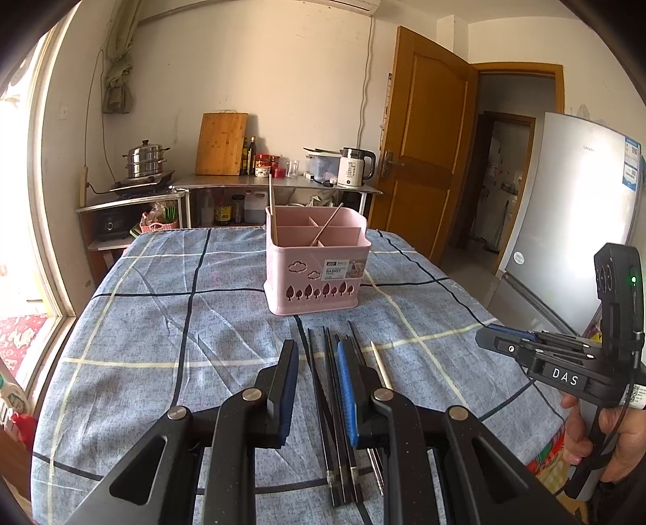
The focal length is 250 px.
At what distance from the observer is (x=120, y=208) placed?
107.8 cm

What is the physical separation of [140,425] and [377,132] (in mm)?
2056

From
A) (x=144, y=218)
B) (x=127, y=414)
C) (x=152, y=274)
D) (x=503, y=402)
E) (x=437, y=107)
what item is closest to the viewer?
(x=127, y=414)

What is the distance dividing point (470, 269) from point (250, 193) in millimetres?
2461

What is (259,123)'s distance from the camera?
1.396 meters

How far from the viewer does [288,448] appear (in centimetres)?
19.8

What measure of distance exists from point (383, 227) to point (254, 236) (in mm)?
1259

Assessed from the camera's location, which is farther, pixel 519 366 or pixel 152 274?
pixel 152 274

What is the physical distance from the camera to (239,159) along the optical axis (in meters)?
1.420

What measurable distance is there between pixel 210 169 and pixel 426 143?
1.470 metres

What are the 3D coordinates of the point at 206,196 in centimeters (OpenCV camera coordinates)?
(-73.8, -56.4, 142.6)

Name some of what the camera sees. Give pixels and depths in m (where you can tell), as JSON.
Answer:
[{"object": "pink divided utensil basket", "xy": [317, 267], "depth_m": 0.352}, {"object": "wooden chopstick", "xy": [381, 370]}, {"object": "wooden door", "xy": [424, 154], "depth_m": 1.442}, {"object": "fridge", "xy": [565, 222]}, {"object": "blue checked cloth", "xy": [161, 323], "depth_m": 0.308}, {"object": "cutting board", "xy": [222, 143], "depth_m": 1.349}]

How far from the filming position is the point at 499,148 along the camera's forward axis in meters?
2.481

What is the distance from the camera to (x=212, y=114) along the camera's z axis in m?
1.247

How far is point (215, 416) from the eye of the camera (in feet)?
0.232

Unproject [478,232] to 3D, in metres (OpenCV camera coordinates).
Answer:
(2.362, -0.749, 3.123)

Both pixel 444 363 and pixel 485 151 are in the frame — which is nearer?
pixel 444 363

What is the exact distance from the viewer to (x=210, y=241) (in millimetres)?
559
